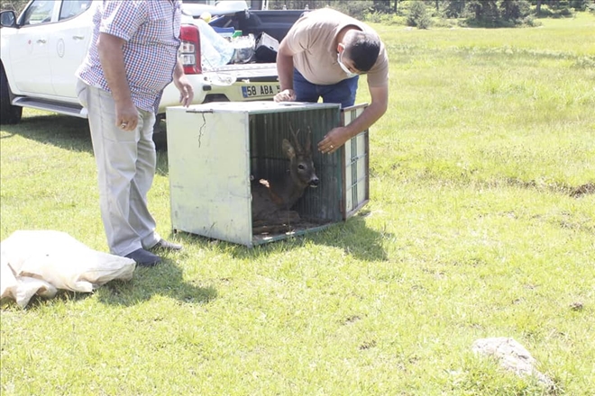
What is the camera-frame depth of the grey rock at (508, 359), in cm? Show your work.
Edge pixels: (473, 342), (554, 385)
Actual size across the view ≈ 40.8 cm
Size in the image = √((554 - 473)² + (385 - 342)²) = 92 px
Focal length ≈ 660 px
Depth = focal length · actual size / size in the image = 660 · 40.8 / 92 = 292.7 cm
